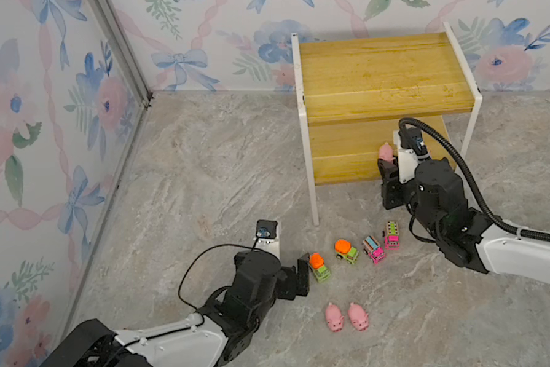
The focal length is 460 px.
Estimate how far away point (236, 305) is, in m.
0.69
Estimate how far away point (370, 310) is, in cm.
87.3
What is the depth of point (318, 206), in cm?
101.7
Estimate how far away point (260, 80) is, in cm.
122.4
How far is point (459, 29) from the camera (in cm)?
110.6
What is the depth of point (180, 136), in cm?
114.2
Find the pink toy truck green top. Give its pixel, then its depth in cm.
(392, 241), 93.8 cm
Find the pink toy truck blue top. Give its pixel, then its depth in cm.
(372, 247), 92.2 cm
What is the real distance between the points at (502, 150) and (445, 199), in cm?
51.7
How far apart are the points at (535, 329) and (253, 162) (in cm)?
68.4
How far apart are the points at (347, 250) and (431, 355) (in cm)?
24.1
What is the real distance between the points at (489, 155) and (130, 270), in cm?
83.6
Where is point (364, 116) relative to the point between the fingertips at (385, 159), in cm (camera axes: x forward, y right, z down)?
-14.4, -4.9, -7.5
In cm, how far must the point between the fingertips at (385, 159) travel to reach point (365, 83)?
17.2
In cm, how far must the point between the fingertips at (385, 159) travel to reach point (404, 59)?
19.3
